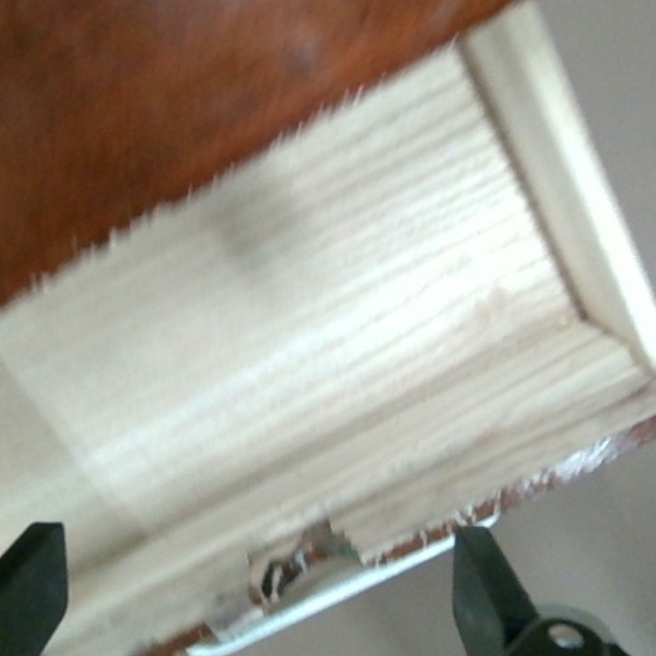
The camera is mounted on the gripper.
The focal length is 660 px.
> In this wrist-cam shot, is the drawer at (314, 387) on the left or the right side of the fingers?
Right
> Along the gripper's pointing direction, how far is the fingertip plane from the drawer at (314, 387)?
Approx. 5.6 in
